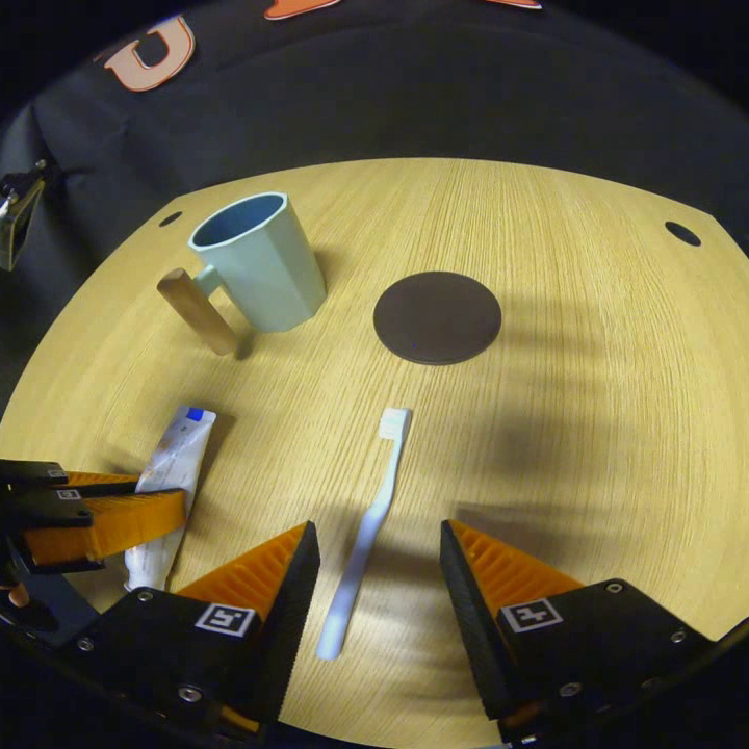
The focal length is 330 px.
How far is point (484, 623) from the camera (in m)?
0.07
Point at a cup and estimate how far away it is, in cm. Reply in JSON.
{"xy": [251, 246], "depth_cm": 17.2}
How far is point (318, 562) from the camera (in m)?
0.13
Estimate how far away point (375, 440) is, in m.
0.18
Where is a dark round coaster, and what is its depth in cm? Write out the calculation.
Position in the image: (436, 310)
Endpoints: (373, 318), (500, 318)
Size in the image = 500 - 373 = 127 px
Actual size: about 8.6 cm
Distance from the camera = focal length * actual size / size in the image = 330 * 8.6 / 127 = 22.3 cm
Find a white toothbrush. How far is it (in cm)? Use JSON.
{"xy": [394, 419], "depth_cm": 18.0}
